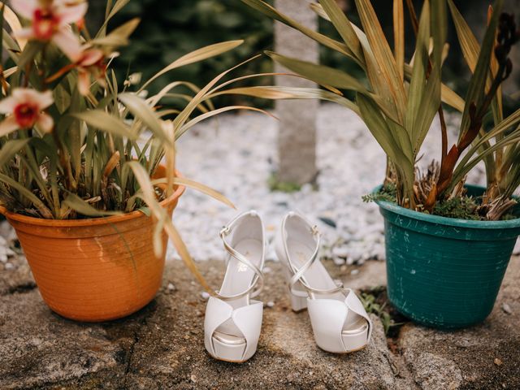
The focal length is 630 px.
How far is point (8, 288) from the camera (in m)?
1.073
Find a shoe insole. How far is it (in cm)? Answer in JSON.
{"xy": [238, 286], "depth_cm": 102.9}
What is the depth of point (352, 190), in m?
1.511
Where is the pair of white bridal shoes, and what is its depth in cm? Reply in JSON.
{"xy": [303, 289], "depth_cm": 105.1}
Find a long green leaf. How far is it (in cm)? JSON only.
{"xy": [289, 94], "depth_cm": 90.7}
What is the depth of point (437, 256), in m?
0.928
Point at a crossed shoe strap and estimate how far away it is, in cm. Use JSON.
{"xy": [246, 262], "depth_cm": 96.8}
